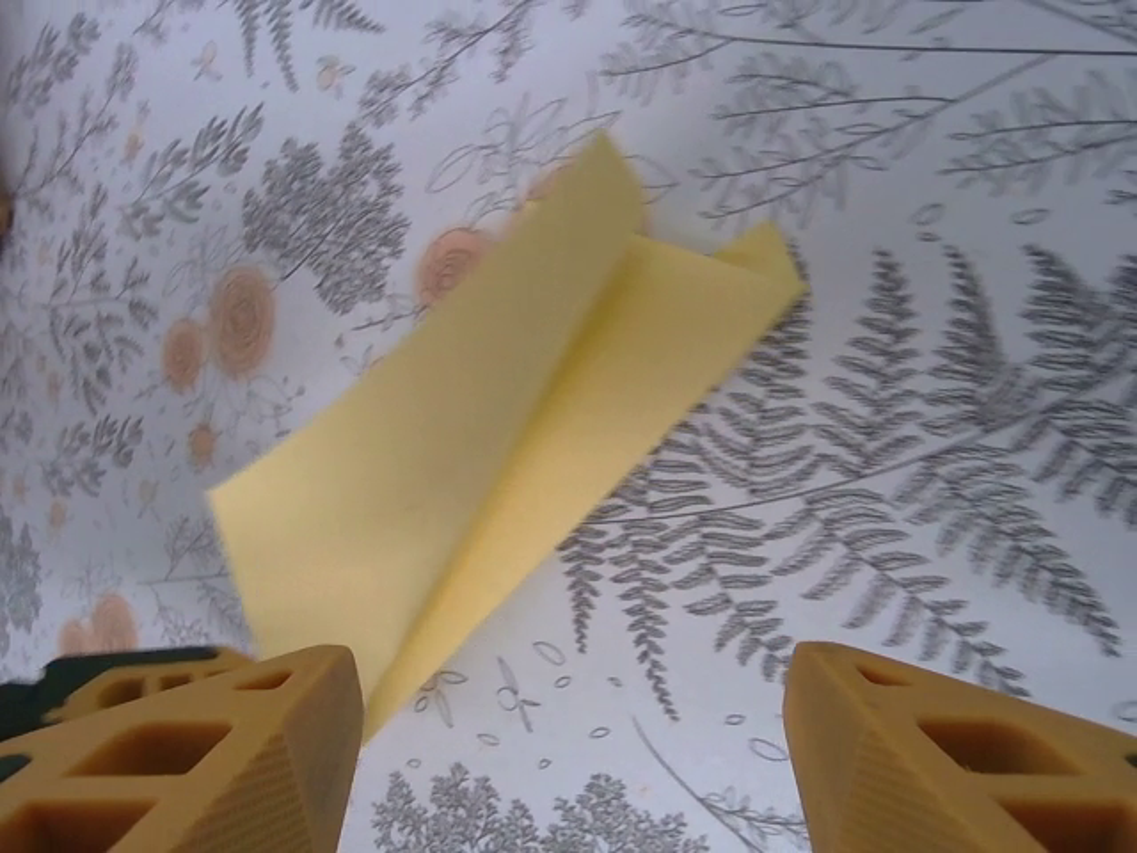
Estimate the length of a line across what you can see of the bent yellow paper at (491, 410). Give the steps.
Actual size ≈ 13.4 cm
Opposite edges: (260, 646), (656, 243)
Size in the image = sqrt((656 - 260)^2 + (646 - 243)^2) = 565 px
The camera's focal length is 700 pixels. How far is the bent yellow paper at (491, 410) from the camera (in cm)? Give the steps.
Depth = focal length * actual size / size in the image = 700 * 13.4 / 565 = 16.6 cm
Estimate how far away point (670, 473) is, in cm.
16.6
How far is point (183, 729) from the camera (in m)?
0.072
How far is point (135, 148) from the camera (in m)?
0.297
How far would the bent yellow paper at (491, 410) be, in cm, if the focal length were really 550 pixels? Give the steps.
Depth = focal length * actual size / size in the image = 550 * 13.4 / 565 = 13.0 cm
